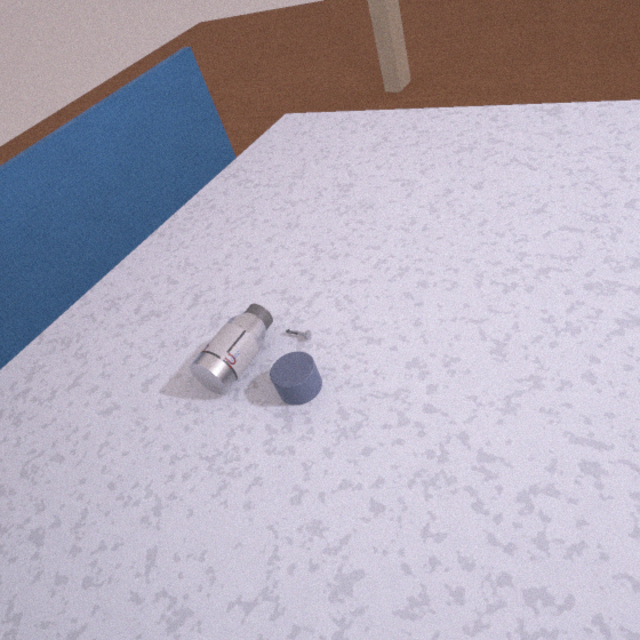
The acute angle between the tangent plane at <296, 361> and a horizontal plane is 0 deg.
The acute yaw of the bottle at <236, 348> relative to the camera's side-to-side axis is 59 deg.
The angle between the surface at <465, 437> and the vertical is 90 deg.
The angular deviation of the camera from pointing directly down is 49 deg.
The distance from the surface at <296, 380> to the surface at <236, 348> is 77 mm.
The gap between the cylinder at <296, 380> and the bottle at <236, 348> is 37 mm.
